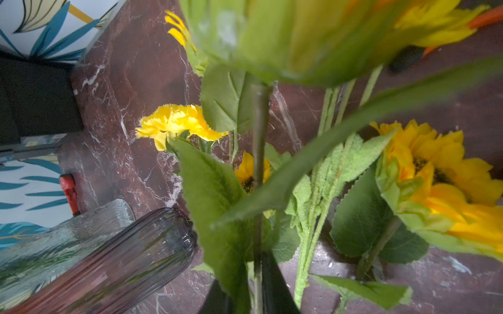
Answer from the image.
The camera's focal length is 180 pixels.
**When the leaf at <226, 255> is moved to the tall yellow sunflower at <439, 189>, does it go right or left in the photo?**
Right

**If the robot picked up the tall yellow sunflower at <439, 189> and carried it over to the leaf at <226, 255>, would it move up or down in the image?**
Down

